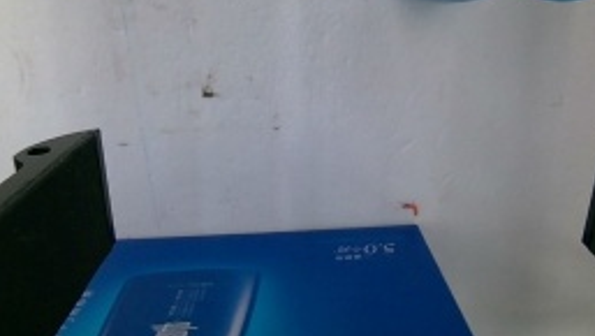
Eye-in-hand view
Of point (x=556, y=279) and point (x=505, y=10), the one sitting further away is point (x=556, y=279).
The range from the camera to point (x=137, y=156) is 28.7 cm.
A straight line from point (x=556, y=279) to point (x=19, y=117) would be 33.3 cm long.
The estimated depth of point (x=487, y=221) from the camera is 30.0 cm.
